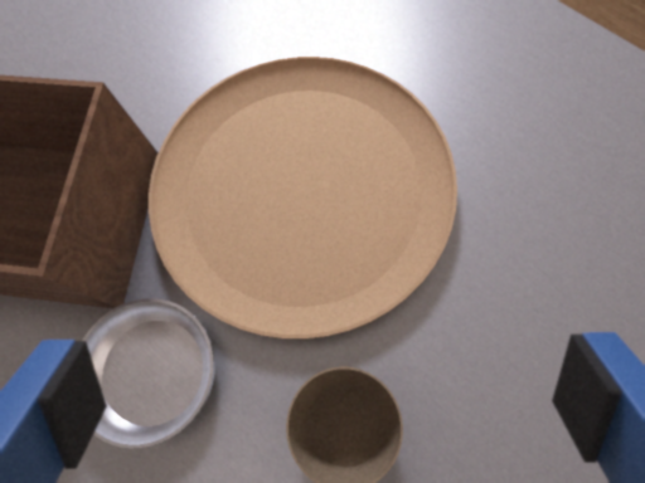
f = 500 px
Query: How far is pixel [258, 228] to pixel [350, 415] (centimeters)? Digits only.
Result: 17
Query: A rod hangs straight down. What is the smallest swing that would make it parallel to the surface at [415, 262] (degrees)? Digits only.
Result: 61
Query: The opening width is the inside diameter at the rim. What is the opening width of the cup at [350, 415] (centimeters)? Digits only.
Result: 7
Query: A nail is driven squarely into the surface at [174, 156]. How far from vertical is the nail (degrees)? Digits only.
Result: 33
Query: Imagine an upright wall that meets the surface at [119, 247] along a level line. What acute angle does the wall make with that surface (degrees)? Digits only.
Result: 0
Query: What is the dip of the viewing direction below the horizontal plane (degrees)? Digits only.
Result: 71
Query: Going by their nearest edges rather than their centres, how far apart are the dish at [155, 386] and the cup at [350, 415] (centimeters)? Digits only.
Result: 7
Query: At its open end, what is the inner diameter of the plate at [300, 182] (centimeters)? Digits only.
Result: 25
